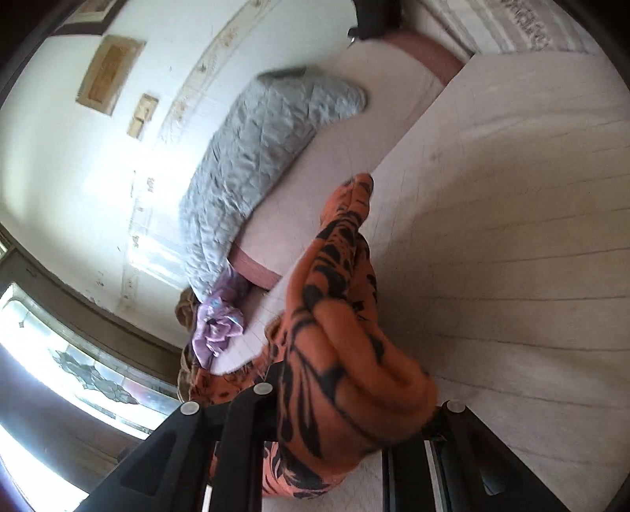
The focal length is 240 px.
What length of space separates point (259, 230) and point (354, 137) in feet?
1.046

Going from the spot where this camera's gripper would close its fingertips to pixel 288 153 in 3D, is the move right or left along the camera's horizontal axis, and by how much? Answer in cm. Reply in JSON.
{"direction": "left", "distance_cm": 6.6}

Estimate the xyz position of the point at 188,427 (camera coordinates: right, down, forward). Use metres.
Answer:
(-0.041, 0.047, 0.057)

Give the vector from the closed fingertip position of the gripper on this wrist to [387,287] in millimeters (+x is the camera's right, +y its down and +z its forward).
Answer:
(74, -25, 131)

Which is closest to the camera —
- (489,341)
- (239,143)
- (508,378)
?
(508,378)

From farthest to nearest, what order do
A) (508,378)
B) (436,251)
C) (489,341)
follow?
(436,251) → (489,341) → (508,378)

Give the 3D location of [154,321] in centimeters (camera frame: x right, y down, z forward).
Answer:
(-96.5, 25.7, 116.1)

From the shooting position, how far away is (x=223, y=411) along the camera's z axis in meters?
0.074

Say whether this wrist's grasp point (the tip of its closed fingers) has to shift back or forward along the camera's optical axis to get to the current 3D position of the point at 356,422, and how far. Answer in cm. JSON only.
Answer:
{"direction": "back", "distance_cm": 7.4}

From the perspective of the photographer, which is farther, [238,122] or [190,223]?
[190,223]

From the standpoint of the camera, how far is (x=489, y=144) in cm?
19.7

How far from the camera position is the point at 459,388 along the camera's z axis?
13.9 cm

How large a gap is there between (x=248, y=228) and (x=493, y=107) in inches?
22.51

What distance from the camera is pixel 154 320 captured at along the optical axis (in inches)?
45.81

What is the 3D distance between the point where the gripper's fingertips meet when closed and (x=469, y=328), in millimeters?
117

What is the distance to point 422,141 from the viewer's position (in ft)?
1.070

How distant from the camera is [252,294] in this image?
723 millimetres

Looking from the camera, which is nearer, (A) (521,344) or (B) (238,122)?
(A) (521,344)

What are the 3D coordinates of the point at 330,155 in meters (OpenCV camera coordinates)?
(0.026, -0.267, 0.482)

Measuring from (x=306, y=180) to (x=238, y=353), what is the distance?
455mm

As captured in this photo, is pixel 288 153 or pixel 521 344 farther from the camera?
pixel 288 153

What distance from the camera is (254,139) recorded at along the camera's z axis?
43.6 cm

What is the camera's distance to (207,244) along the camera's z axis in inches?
22.04

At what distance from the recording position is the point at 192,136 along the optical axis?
0.653 m

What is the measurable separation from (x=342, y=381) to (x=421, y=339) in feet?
0.509

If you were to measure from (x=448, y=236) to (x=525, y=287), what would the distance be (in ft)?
0.332

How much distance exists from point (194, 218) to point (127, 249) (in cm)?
65.4
